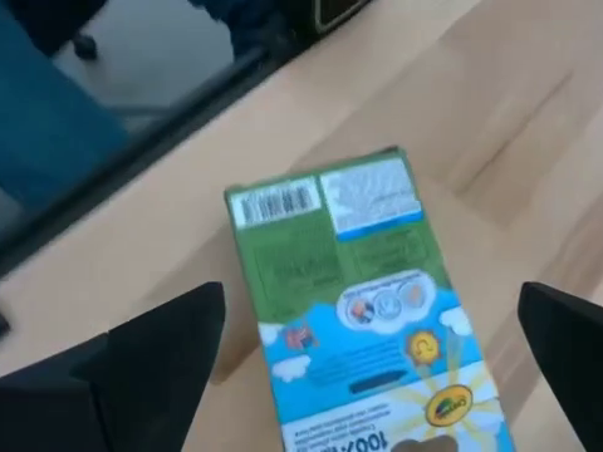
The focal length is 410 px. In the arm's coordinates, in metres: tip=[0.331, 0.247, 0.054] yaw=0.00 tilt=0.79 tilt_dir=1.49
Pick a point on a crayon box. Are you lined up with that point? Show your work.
Crayon box: pixel (349, 295)
Going straight down, the gripper lands at: (356, 321)
Offset right in the picture: about -0.003 m
Offset up in the picture: about 0.009 m
Picture right, in the arm's axes = (cos(yaw), sin(yaw)) = (cos(0.00), sin(0.00)) = (1.000, 0.000)
Picture up, in the arm's axes = (-sin(yaw), cos(yaw)) = (0.000, 1.000)
Move = offset right * picture right + offset up * picture up = -0.003 * (1.000, 0.000) + 0.009 * (0.000, 1.000) = (-0.003, 0.009) m
Goal = tip + move = (0.331, 0.247) + (-0.003, 0.009) = (0.328, 0.256) m
Length of the move = sqrt((-0.003)^2 + 0.009^2) = 0.009 m
Lined up (within 0.02 m)? 0.009 < 0.02, so yes
